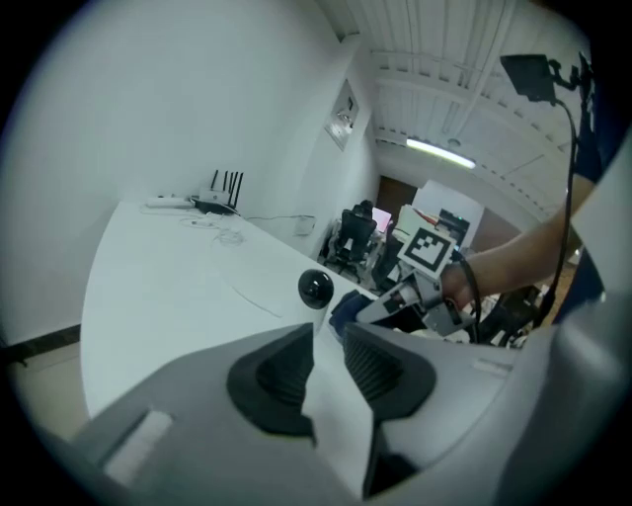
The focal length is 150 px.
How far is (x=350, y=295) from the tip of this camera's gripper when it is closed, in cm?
16.1

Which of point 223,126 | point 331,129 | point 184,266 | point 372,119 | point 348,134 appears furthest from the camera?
point 372,119

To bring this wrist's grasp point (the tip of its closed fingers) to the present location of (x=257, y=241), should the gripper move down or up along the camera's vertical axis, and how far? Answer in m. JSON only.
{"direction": "up", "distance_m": 0.085}

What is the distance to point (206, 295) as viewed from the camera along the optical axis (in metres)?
0.223

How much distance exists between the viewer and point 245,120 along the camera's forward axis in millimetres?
693

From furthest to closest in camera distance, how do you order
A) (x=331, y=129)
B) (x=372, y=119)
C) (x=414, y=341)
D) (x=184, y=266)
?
1. (x=372, y=119)
2. (x=331, y=129)
3. (x=184, y=266)
4. (x=414, y=341)

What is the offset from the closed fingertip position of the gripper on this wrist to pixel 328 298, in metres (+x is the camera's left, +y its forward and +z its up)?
(-0.001, 0.105, -0.020)

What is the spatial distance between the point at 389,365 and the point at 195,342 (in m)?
0.232

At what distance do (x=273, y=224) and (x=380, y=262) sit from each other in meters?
1.144

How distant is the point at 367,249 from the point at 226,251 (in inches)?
75.64

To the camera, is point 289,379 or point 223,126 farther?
point 223,126

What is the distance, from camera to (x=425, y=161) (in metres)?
2.587

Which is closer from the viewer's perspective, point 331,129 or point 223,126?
point 223,126

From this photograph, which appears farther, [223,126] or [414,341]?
[223,126]

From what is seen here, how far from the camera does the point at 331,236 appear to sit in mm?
2303

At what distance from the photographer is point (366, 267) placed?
2.348 meters

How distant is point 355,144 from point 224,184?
5.116 feet

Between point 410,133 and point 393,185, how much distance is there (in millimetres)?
1836

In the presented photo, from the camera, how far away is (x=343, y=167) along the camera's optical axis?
1605mm

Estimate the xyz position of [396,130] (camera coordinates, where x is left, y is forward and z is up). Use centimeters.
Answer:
(-148.2, 230.2, 238.0)

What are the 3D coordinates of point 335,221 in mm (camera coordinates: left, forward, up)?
(-206, 2280, 442)

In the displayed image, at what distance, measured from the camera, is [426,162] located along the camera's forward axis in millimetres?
2595

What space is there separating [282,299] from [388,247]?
4.484ft

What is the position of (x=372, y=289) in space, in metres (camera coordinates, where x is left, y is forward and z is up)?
(-0.663, 1.851, -0.510)

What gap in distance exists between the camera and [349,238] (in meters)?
2.012

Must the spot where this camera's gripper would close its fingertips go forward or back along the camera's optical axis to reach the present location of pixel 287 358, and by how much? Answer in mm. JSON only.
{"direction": "back", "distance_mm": 34}

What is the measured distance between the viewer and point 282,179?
3.795ft
